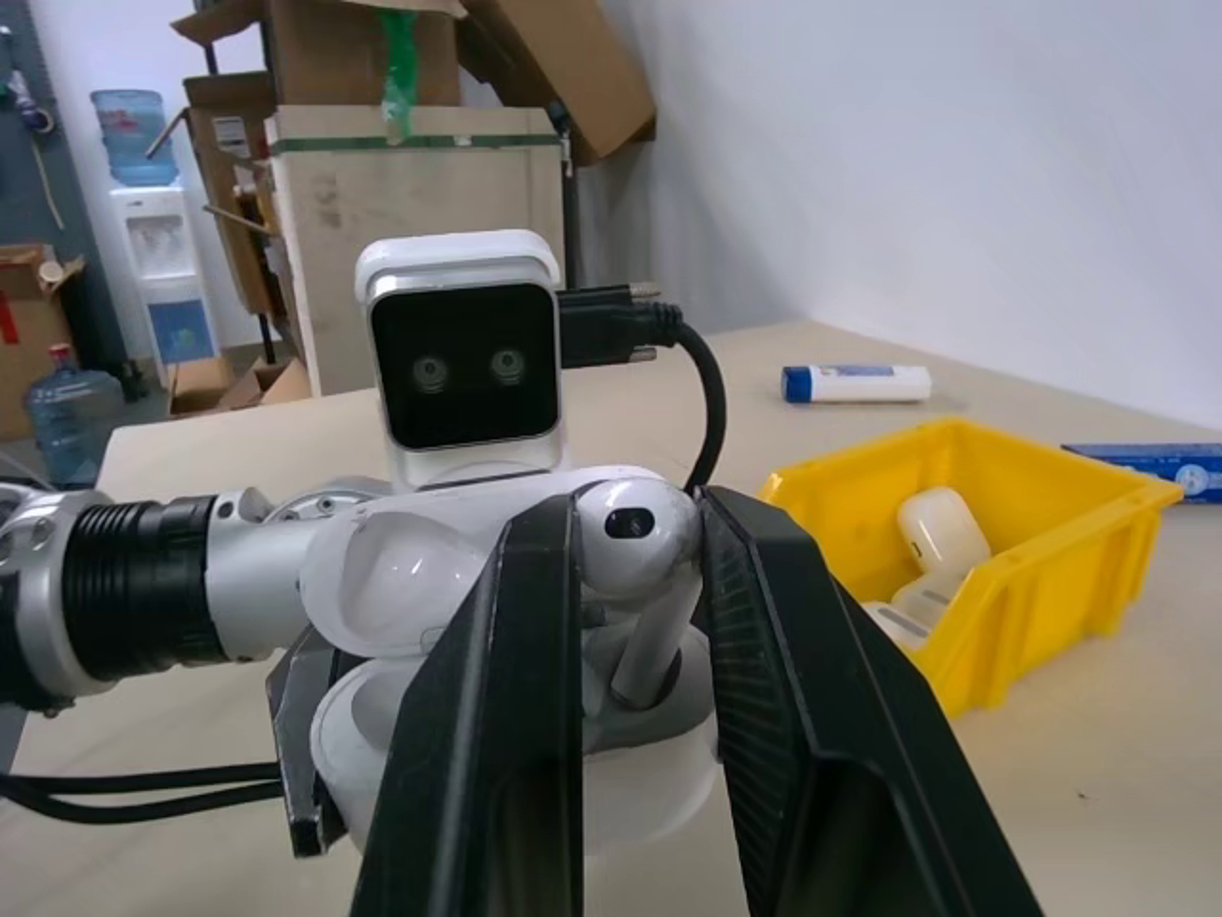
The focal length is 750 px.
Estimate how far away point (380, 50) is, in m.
0.931
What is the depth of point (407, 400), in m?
0.166
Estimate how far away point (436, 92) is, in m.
0.967
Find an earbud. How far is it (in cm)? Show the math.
Location: (638, 520)
Endpoints: (635, 478), (644, 592)
Size in pixels = sqrt((644 - 635)**2 + (592 - 478)**2) = 114 px
Actual size ~ 1.5 cm
Depth = focal length * actual size / size in pixels = 750 * 1.5 / 114 = 9.9 cm
